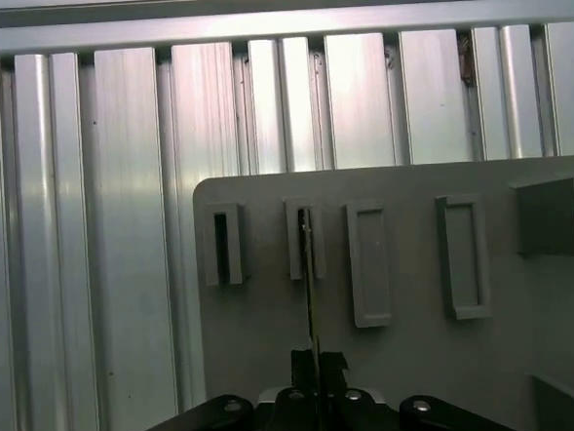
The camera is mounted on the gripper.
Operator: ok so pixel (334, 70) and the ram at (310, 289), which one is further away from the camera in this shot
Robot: pixel (334, 70)
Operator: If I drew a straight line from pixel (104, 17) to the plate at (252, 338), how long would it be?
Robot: about 18.2 cm
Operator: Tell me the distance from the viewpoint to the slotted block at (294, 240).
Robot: about 17.6 cm
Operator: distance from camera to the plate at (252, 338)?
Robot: about 18.5 cm
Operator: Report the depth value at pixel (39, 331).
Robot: about 19.1 cm
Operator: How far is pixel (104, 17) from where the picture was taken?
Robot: about 20.0 cm
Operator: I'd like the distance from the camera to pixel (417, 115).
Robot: about 20.1 cm
